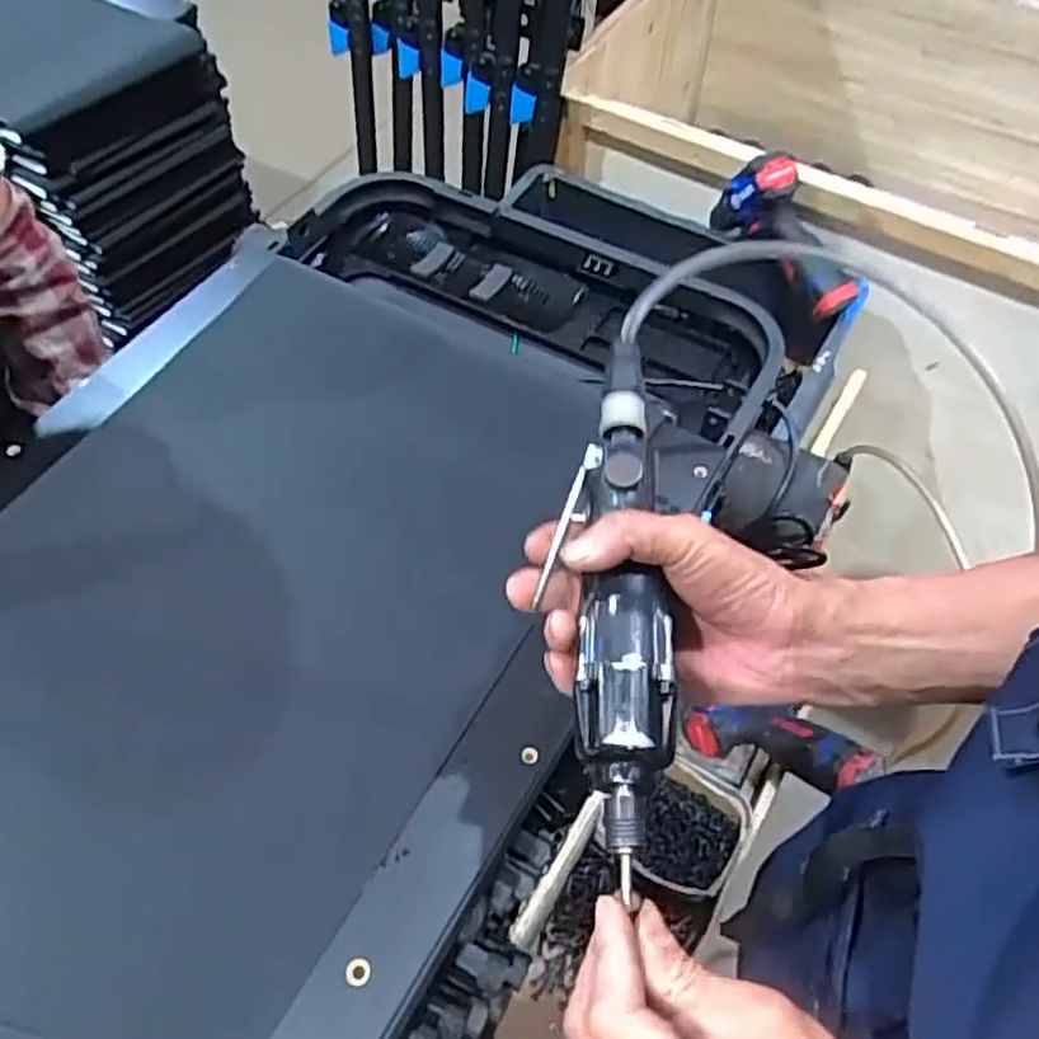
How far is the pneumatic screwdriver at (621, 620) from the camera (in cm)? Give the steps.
Edges: (617, 339), (628, 905)
True size across the view ≈ 28.2 cm
Size in pixels = sqrt((628 - 617)^2 + (905 - 339)^2) = 566 px
Focal length ≈ 840 px
Depth = focal length * true size / size in pixels = 840 * 28.2 / 566 = 41.9 cm
